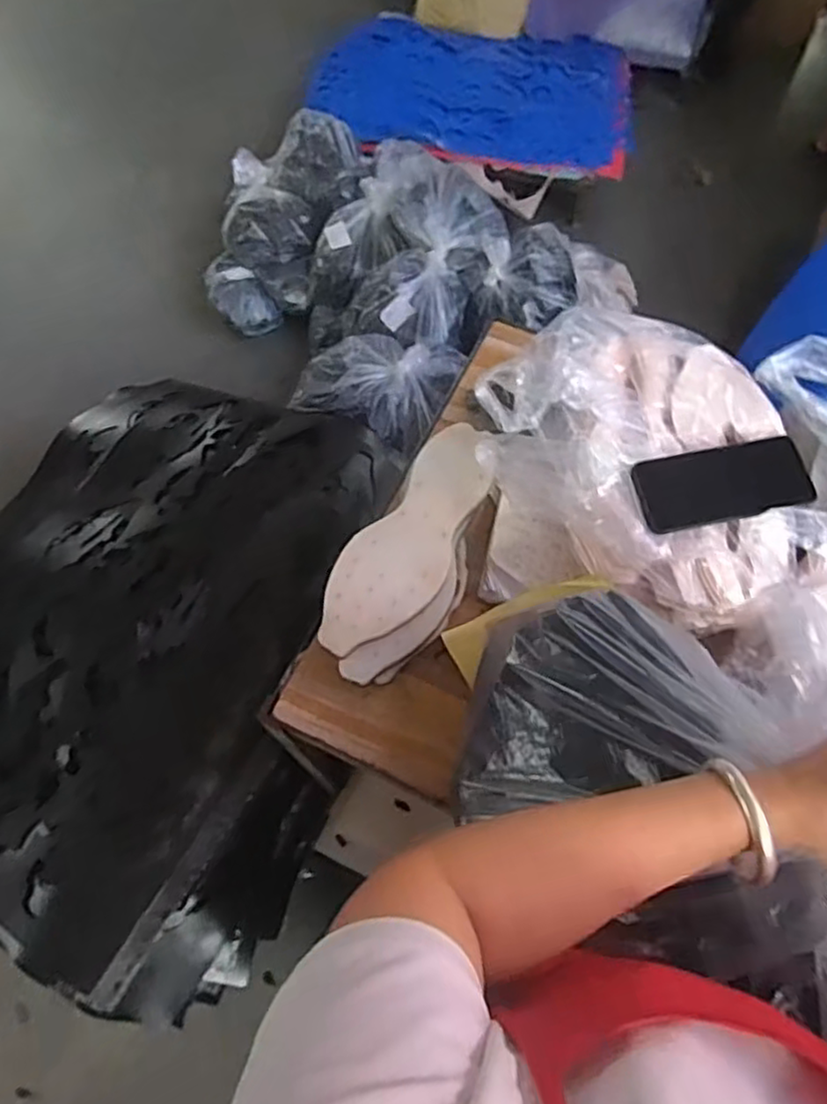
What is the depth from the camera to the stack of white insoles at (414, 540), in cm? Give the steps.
Edge pixels: (483, 436), (320, 646)
Real size across the view: about 28.5 cm
Size in the image = sqrt((483 - 320)^2 + (646 - 436)^2) = 266 px
Focal length: about 700 px
Depth = focal length * real size / size in the image = 700 * 28.5 / 266 = 75.0 cm
